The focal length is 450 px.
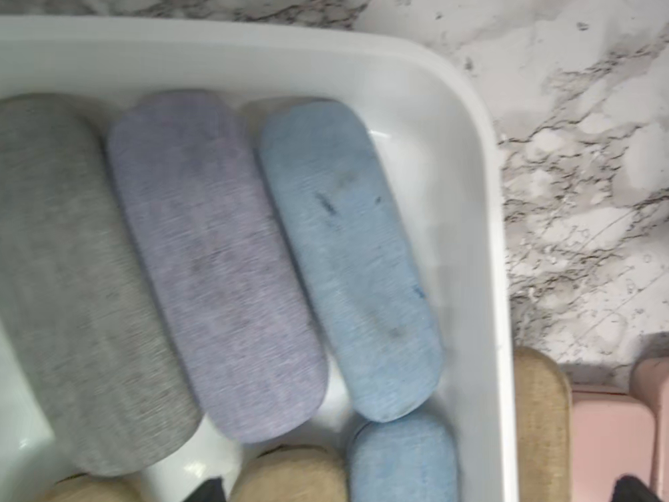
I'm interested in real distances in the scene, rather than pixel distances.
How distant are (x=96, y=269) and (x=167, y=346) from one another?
4.2cm

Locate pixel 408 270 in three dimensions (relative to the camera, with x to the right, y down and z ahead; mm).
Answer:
(41, 10, 231)

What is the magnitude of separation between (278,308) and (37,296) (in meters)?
0.095

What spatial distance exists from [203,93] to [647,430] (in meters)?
0.310

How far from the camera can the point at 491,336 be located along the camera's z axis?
19.9cm

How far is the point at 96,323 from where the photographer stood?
20.8 cm

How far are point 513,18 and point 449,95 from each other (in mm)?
112

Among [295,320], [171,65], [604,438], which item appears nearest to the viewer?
[171,65]

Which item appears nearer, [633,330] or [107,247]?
[107,247]

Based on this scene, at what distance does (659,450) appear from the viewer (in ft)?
0.843

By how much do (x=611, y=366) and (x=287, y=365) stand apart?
221 mm

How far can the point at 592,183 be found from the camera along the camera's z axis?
0.885 ft

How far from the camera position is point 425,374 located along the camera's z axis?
9.15 inches

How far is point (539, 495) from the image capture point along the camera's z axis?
0.226 metres

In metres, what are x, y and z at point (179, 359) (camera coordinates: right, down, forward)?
(-0.068, 0.046, 0.220)

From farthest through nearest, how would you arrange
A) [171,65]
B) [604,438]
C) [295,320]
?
[604,438], [295,320], [171,65]

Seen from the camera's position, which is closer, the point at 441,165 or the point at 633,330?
the point at 441,165

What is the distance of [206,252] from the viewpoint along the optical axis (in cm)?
20.9

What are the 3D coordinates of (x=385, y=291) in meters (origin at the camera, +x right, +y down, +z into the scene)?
(0.028, 0.019, 0.225)

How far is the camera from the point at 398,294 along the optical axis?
0.745ft

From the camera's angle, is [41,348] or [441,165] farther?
[441,165]

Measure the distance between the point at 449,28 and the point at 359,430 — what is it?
0.220 m

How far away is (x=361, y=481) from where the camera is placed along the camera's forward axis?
229 millimetres
